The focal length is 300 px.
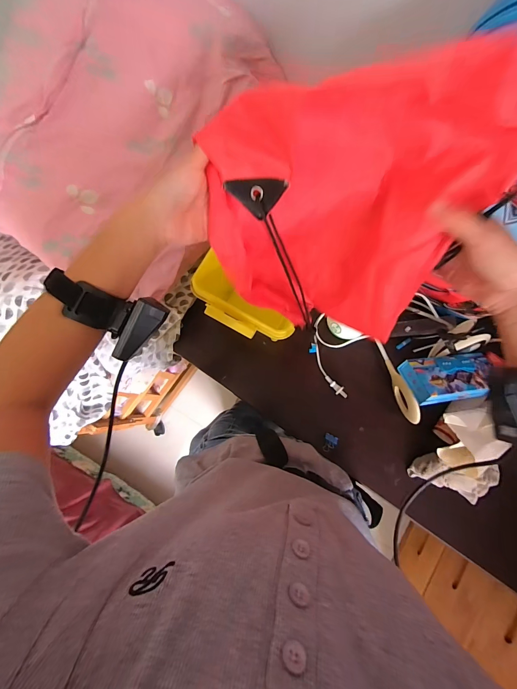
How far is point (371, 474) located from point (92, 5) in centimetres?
89.3

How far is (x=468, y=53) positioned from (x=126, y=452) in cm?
145.0

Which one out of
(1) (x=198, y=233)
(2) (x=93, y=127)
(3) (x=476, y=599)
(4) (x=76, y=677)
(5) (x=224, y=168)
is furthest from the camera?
(3) (x=476, y=599)

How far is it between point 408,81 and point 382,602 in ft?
1.17

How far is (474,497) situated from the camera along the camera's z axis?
582 mm

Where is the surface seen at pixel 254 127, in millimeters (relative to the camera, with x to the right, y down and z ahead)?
(-3, -185, 256)

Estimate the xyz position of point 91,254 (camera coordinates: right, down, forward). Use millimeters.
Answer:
(-151, -81, 270)

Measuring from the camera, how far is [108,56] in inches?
16.85

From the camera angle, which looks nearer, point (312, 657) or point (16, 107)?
point (312, 657)

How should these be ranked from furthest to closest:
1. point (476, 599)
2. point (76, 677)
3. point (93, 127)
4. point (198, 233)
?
point (476, 599) > point (93, 127) > point (198, 233) > point (76, 677)

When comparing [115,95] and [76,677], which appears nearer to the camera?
[76,677]

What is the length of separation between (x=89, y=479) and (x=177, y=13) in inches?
48.31

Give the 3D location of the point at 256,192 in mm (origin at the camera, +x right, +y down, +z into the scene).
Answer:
(-2, -147, 290)

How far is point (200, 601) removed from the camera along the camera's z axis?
0.17 m

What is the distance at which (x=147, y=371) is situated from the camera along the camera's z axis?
35.74 inches

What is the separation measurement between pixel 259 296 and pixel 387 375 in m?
0.37

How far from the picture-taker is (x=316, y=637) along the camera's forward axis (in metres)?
0.16

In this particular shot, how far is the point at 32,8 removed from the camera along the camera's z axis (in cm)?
41.9

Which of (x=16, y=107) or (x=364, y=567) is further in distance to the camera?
(x=16, y=107)

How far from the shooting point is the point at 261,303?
417 millimetres

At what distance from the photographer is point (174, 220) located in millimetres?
292

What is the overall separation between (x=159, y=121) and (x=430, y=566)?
1.46m

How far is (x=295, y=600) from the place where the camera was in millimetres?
179
